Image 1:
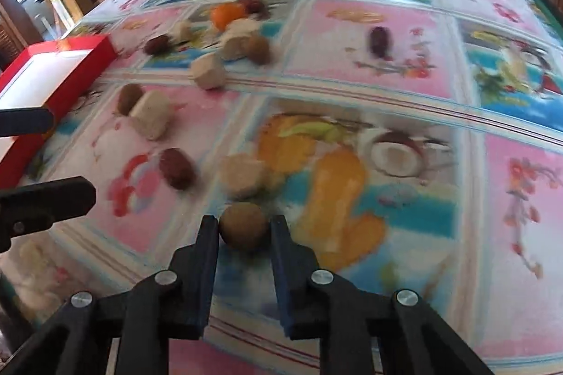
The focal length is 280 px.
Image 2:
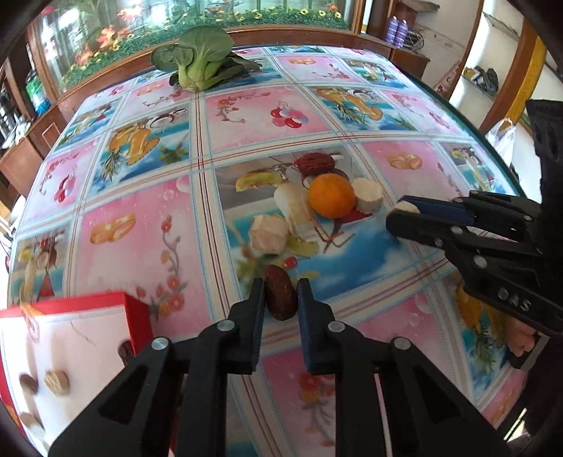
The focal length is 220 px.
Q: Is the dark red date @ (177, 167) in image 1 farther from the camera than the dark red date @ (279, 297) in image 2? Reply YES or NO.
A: YES
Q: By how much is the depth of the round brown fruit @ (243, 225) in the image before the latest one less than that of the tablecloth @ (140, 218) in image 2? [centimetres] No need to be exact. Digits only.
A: 3
